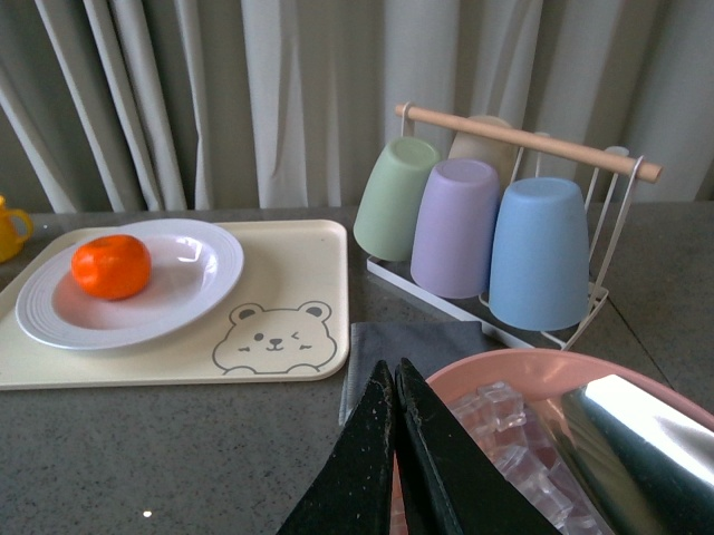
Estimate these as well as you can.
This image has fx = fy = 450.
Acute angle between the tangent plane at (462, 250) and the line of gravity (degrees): 4°
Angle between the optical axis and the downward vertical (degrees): 55°
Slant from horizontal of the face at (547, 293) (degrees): 77°
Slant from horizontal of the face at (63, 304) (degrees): 29°
